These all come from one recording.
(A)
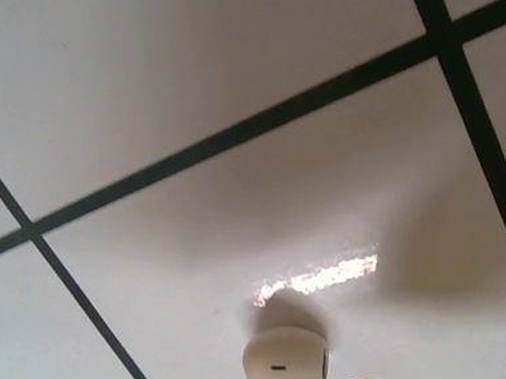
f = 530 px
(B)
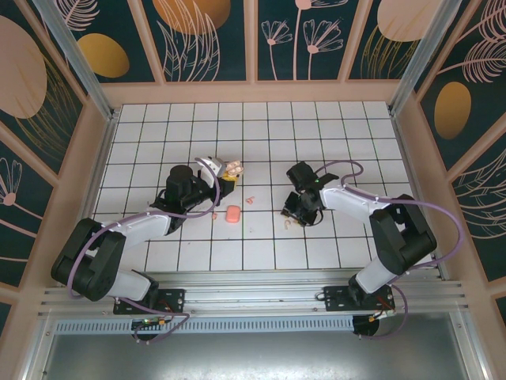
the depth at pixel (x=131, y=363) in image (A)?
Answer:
0.137 metres
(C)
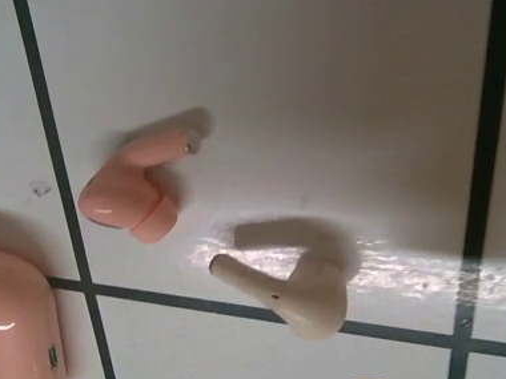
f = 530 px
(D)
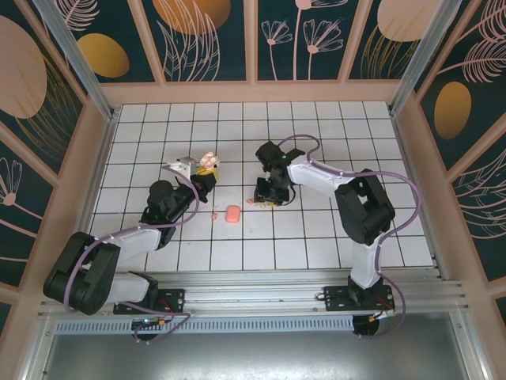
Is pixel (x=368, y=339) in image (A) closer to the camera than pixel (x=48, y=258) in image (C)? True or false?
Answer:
True
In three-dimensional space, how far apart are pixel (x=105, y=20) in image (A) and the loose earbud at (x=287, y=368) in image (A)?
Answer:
0.077 metres
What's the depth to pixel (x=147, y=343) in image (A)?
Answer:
0.132 metres
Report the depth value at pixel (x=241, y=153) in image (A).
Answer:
0.101 metres
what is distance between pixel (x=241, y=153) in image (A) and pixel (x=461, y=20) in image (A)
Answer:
0.044 metres
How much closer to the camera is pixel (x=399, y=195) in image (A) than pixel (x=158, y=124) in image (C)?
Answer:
0.025 metres
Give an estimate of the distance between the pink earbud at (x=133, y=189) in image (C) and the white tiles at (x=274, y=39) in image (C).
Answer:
0.045 metres
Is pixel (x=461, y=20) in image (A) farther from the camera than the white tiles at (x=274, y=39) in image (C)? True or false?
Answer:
False
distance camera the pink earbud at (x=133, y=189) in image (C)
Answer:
0.119 metres
